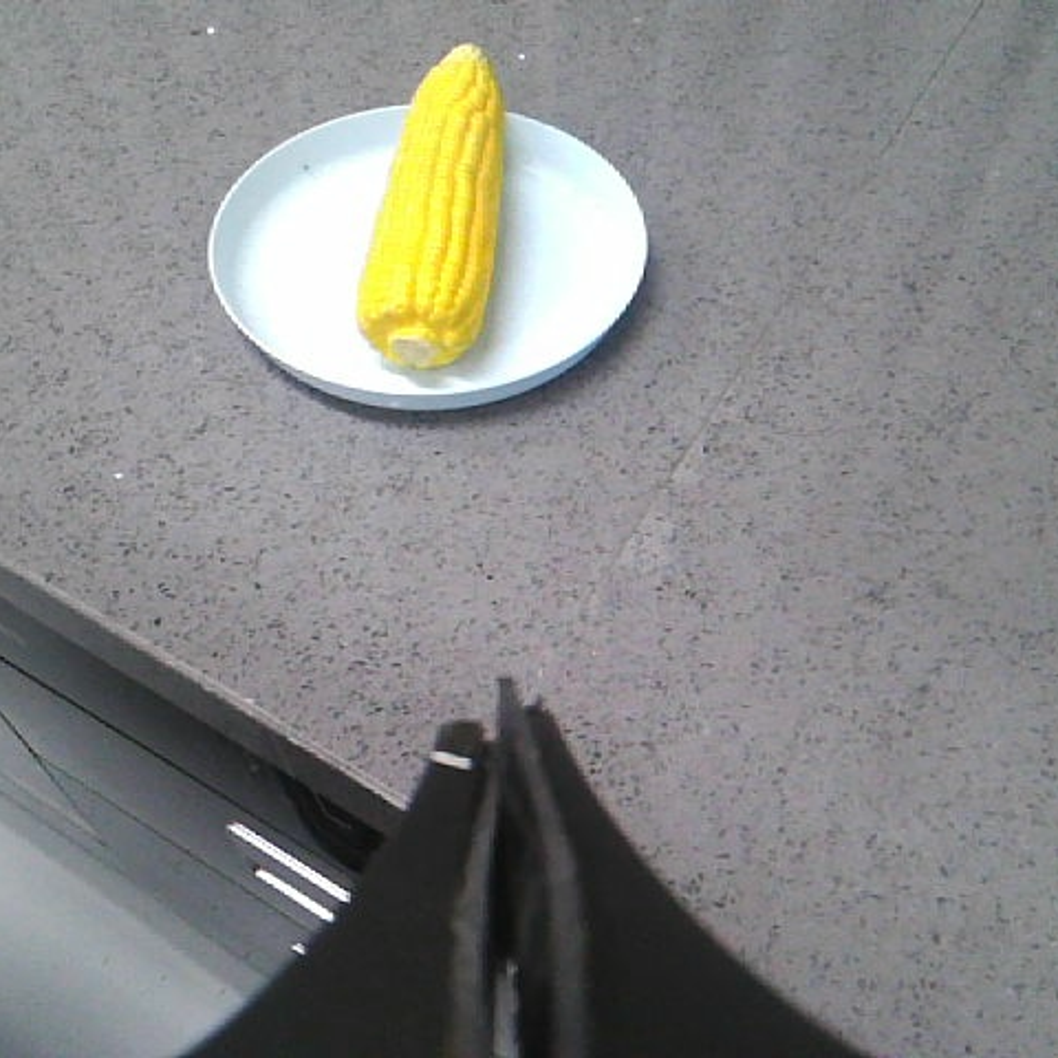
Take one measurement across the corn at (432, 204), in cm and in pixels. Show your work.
True span ≈ 4.6 cm
Opposite edges: (385, 194), (497, 218)
Span in pixels = √((497 − 385)² + (218 − 194)²) = 115 px
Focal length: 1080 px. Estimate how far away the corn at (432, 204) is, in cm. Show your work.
Distance = focal length × true span ÷ span in pixels = 1080 × 4.6 ÷ 115 = 43.2 cm
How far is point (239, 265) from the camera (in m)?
0.462
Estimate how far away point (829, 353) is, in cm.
44.5
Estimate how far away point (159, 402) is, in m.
0.428
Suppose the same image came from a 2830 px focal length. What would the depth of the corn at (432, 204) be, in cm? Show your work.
Distance = focal length × true span ÷ span in pixels = 2830 × 4.6 ÷ 115 = 113.2 cm
